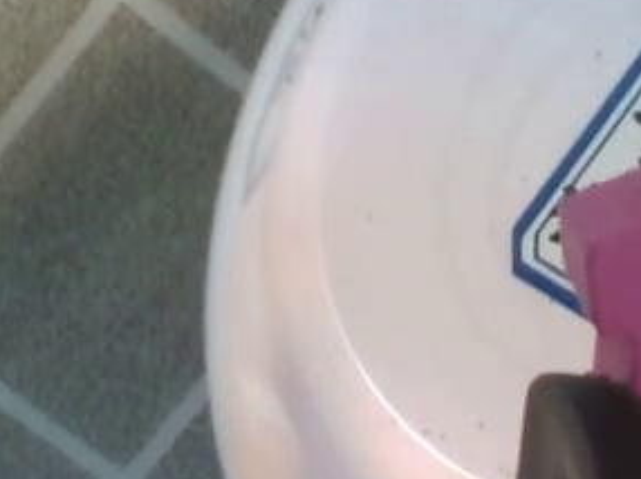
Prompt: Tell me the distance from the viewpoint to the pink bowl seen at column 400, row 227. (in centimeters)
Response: 15.5

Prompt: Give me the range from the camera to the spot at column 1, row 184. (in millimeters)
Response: 148

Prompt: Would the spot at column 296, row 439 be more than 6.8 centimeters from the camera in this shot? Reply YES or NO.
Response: YES

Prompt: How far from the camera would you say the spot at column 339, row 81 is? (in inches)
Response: 5.9

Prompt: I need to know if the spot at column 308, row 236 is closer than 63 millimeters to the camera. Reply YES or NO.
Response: NO

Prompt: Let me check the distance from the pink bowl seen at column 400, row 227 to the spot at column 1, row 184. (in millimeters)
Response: 45

